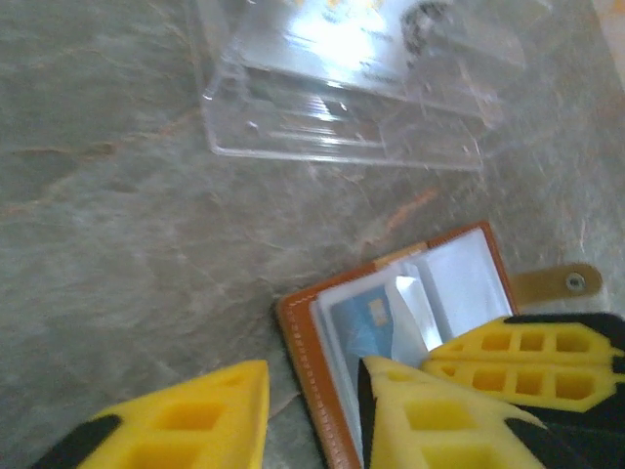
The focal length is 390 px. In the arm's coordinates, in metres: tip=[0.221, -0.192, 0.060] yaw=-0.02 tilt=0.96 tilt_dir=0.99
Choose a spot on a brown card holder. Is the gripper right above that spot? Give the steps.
Brown card holder: pixel (305, 344)
Going straight down, the gripper lands at: (226, 373)
Gap right in the image: about 0.028 m
Gap up in the image: about 0.010 m
Image right, in the arm's axes = (cos(yaw), sin(yaw)) = (cos(-0.02), sin(-0.02)) = (1.000, -0.020)
Image up, in the arm's axes = (-sin(yaw), cos(yaw)) = (0.020, 1.000)
Move = gap right * image right + gap up * image up = 0.028 * (1.000, -0.020) + 0.010 * (0.020, 1.000) = (0.028, 0.009) m
Target = tip + move = (0.221, -0.192) + (0.028, 0.009) = (0.249, -0.183) m
Length of the move = sqrt(0.028^2 + 0.009^2) = 0.029 m
Lined up (within 0.02 m)? 0.029 >= 0.02, so no
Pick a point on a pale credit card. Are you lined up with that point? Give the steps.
Pale credit card: pixel (370, 327)
Going straight down, the gripper lands at: (226, 373)
Gap right in the image: about 0.061 m
Gap up in the image: about 0.017 m
Image right, in the arm's axes = (cos(yaw), sin(yaw)) = (cos(-0.02), sin(-0.02)) = (1.000, -0.020)
Image up, in the arm's axes = (-sin(yaw), cos(yaw)) = (0.020, 1.000)
Move = gap right * image right + gap up * image up = 0.061 * (1.000, -0.020) + 0.017 * (0.020, 1.000) = (0.061, 0.016) m
Target = tip + move = (0.221, -0.192) + (0.061, 0.016) = (0.282, -0.176) m
Length of the move = sqrt(0.061^2 + 0.016^2) = 0.063 m
Lined up (within 0.02 m)? 0.063 >= 0.02, so no
